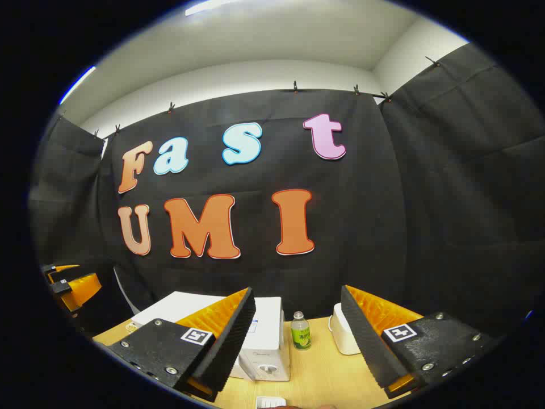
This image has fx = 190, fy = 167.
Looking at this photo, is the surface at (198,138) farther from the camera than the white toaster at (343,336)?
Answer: yes
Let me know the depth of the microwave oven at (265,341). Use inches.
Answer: 11
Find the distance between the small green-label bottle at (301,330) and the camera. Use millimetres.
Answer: 409
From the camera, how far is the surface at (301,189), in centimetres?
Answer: 72
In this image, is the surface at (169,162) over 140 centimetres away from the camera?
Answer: no
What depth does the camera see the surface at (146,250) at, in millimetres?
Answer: 737
